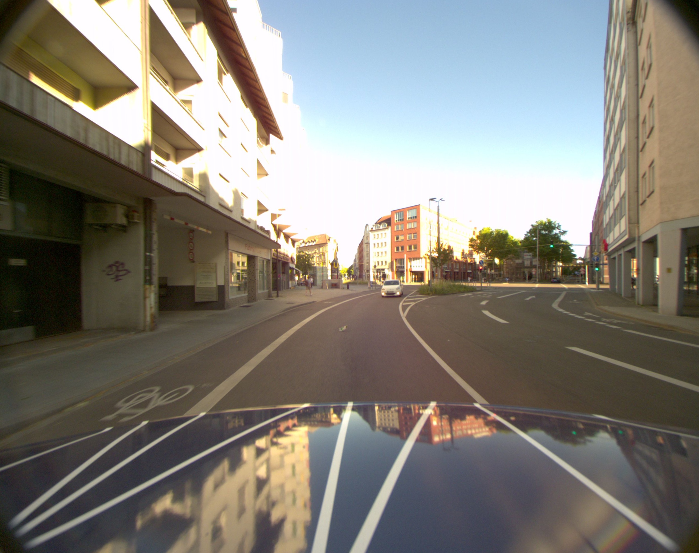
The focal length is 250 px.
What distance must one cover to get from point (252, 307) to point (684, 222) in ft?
62.2

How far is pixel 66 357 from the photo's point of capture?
16.3 ft

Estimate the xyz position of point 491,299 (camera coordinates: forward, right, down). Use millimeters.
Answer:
(18319, 10506, 1522)

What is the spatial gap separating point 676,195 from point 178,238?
2077 centimetres

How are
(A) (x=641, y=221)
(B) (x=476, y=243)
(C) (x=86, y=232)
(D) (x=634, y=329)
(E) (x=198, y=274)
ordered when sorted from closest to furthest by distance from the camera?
(C) (x=86, y=232), (D) (x=634, y=329), (E) (x=198, y=274), (A) (x=641, y=221), (B) (x=476, y=243)

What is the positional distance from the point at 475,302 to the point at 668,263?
814 centimetres

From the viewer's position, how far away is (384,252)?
256 ft

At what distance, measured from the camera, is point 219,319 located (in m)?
10.1

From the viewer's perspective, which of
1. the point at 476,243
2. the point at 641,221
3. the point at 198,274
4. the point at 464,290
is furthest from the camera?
the point at 476,243

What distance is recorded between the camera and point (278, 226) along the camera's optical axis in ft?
83.1

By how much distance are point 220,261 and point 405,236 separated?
66.2m

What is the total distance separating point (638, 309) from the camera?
1238 centimetres

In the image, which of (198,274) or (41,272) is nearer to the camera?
(41,272)

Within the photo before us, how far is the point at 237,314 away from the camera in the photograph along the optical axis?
11.4m

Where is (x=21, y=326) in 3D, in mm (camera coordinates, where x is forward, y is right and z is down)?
(5360, -7184, 1036)

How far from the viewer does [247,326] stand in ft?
29.4

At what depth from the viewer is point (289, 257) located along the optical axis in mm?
32152

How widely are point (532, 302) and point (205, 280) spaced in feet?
65.1

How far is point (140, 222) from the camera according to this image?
679cm

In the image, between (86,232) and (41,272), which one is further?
(86,232)

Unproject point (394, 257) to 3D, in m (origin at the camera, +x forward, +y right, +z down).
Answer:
(75.40, 13.46, -6.74)

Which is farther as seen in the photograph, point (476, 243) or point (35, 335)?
point (476, 243)

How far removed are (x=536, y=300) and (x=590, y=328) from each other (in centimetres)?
1166
